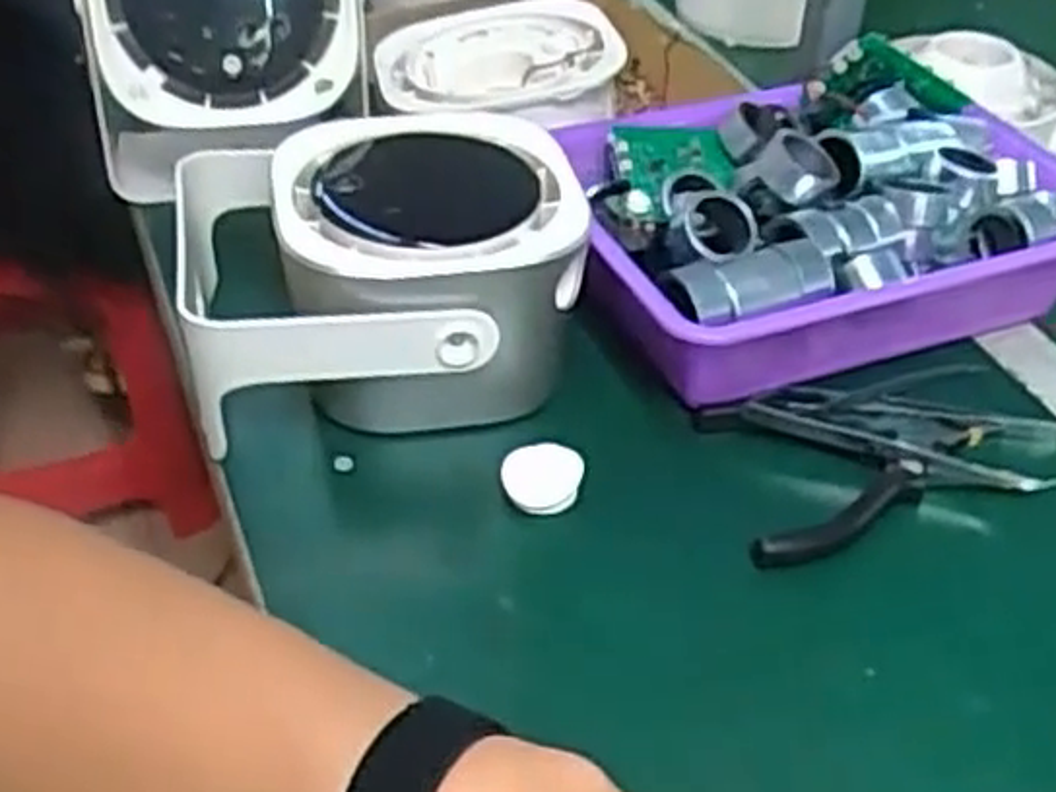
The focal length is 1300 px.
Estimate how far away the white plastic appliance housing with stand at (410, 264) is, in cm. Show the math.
Opposite edges: (176, 280), (583, 280)
Actual span ≈ 19.5 cm
Apparent span = 583 - 176 = 407 px
Distance = focal length · actual span / apparent span = 1300 · 19.5 / 407 = 62.3 cm
